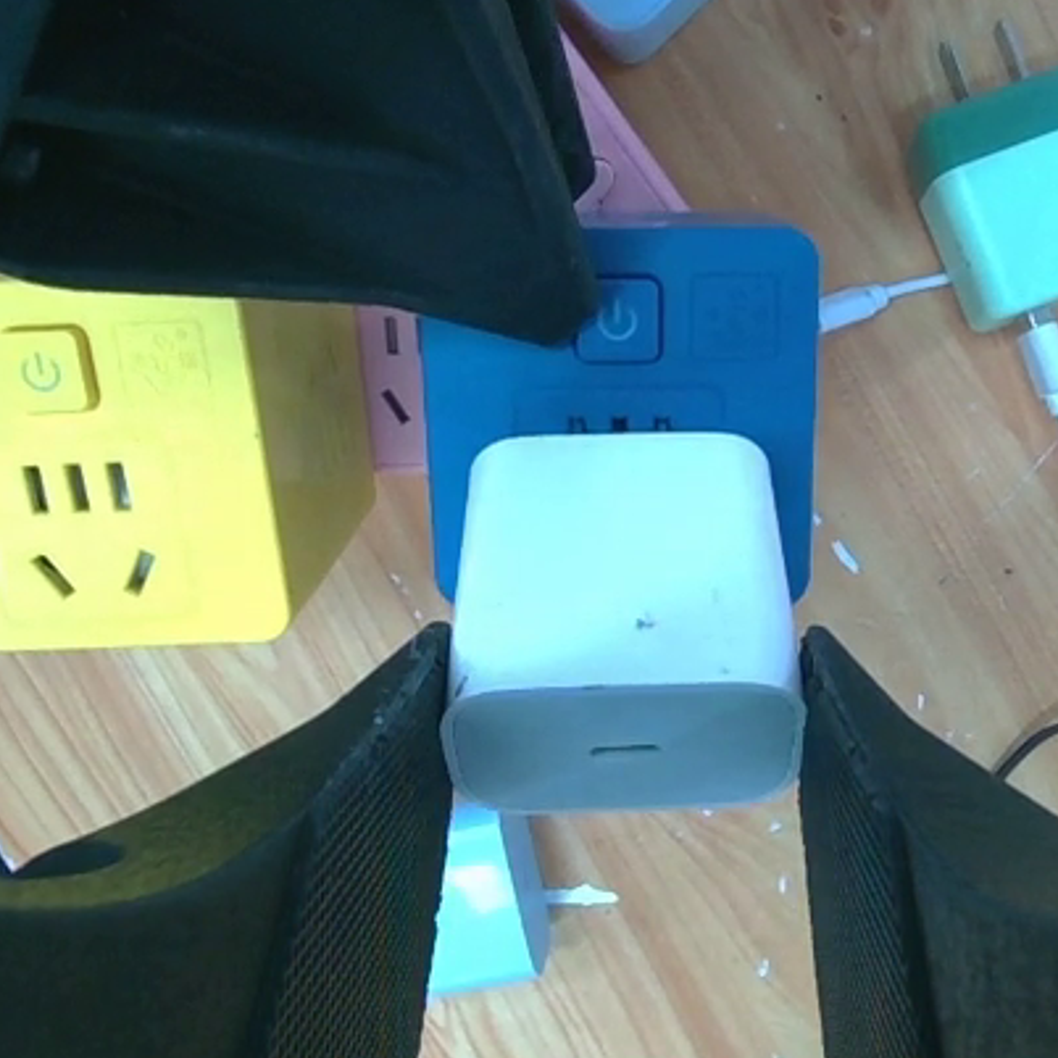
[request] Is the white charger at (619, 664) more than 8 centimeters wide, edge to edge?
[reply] nope
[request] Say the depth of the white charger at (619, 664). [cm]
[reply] 12.6 centimeters
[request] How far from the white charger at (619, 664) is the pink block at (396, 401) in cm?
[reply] 11.8 centimeters
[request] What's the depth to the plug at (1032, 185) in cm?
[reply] 22.8 centimeters
